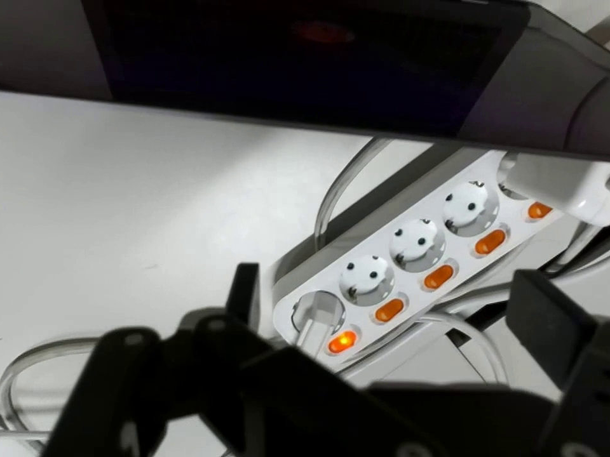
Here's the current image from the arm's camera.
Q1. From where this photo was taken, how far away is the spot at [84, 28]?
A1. 6.7 in

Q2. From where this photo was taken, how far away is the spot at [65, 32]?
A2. 6.5 in

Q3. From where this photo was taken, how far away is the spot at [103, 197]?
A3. 13.2 in

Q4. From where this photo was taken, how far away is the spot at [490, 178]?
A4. 12.5 in

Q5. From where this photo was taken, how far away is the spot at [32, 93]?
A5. 5.1 in

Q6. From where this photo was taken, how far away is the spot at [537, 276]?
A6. 5.8 in

